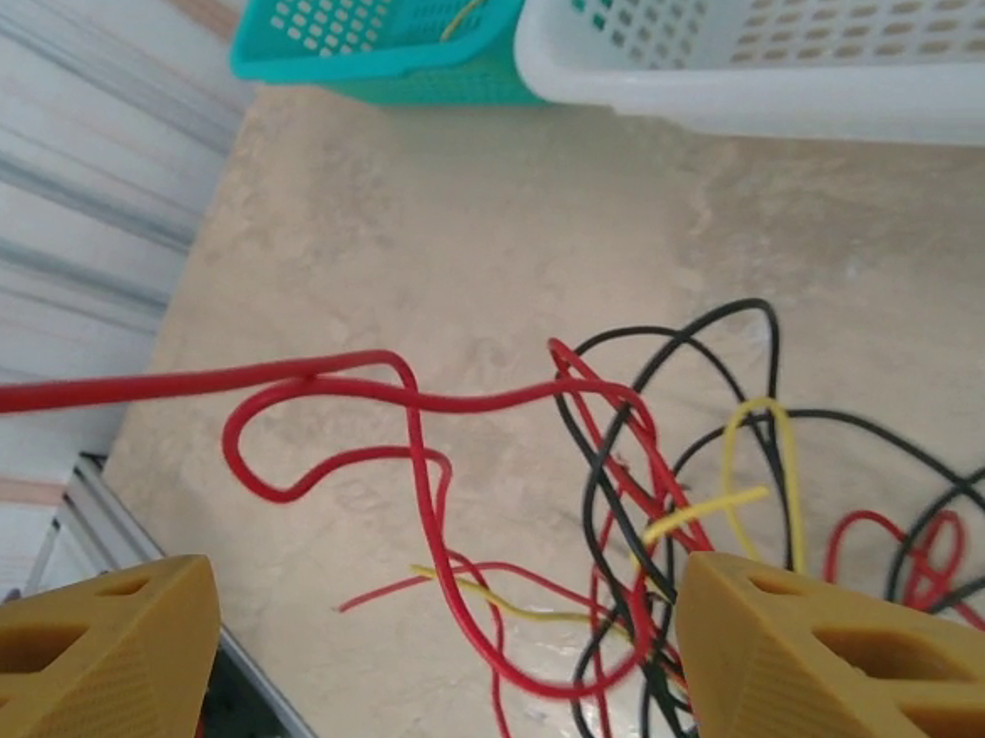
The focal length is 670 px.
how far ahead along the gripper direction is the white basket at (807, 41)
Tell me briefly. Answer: Close to 11 inches.
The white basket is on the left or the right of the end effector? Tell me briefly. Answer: Going by the photo, right.
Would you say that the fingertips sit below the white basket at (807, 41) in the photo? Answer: Yes.
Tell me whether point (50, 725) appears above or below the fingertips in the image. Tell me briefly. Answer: In the image, point (50, 725) is below the fingertips.
